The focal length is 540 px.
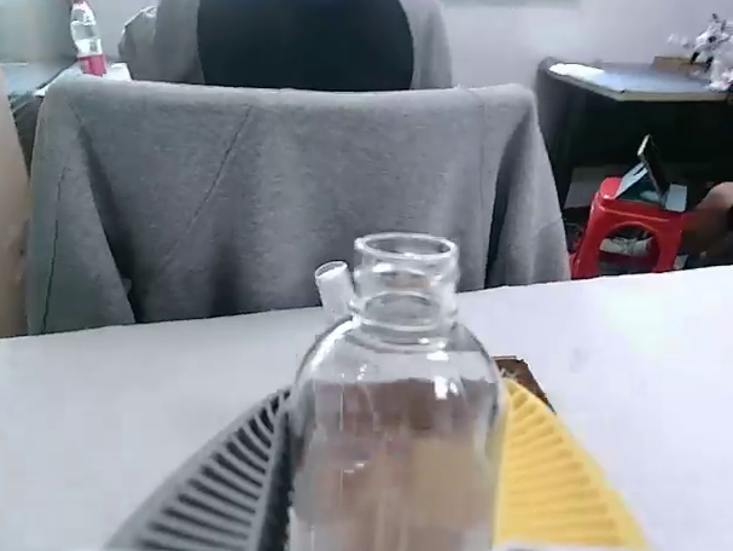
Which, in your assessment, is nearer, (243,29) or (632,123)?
(243,29)

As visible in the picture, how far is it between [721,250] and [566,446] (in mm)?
1615

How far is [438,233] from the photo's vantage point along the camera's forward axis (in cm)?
55.5

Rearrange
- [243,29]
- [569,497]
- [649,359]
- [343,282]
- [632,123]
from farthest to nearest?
[632,123], [243,29], [649,359], [343,282], [569,497]

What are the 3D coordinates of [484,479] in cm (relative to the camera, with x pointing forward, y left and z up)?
(10.2, -2.2, -3.8)

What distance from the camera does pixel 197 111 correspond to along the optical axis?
0.484m

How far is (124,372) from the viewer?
46.8 centimetres

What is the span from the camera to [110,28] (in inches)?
66.61

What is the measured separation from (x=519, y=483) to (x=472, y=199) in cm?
46.7

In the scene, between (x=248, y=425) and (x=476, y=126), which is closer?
(x=248, y=425)

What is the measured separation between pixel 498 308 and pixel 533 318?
0.035 m

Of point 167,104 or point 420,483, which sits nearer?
point 420,483

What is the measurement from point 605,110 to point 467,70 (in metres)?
0.504

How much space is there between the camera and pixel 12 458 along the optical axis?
15.16 inches

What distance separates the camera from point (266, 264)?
21.78 inches

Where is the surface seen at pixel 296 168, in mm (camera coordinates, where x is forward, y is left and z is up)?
(514, 66, 101)

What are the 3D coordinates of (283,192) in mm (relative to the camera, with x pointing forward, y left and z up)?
(521, 80, 79)

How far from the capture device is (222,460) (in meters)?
0.091

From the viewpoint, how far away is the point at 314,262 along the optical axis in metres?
0.561

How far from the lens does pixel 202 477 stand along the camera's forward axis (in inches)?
3.43

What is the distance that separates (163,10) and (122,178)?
1.338 feet

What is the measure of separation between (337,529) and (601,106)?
1.892 meters

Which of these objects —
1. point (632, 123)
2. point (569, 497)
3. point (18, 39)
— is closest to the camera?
point (569, 497)
